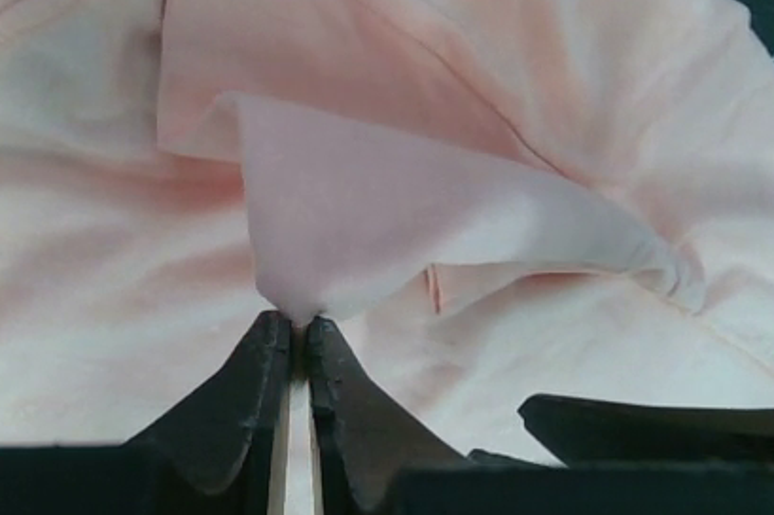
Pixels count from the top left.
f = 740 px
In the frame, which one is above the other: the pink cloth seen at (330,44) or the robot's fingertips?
the pink cloth seen at (330,44)
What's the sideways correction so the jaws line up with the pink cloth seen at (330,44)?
right: 0.7 centimeters
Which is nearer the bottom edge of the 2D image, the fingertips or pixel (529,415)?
pixel (529,415)
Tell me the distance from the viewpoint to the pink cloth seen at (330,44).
21.5 centimeters
